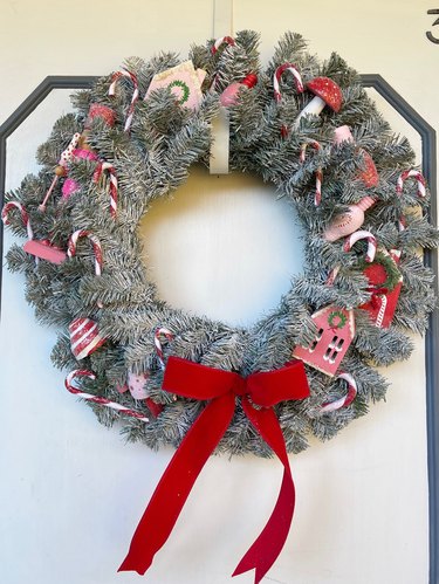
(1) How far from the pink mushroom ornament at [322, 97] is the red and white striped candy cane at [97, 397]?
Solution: Straight-line distance, the red and white striped candy cane at [97, 397] to the pink mushroom ornament at [322, 97]: 51.1 centimetres.
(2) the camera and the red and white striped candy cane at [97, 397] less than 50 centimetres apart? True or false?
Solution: False
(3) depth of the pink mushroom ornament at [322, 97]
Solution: In this image, the depth of the pink mushroom ornament at [322, 97] is roughly 115.2 centimetres.
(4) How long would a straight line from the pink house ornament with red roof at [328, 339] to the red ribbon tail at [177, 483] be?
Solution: The straight-line distance between the pink house ornament with red roof at [328, 339] and the red ribbon tail at [177, 483] is 27.5 centimetres.
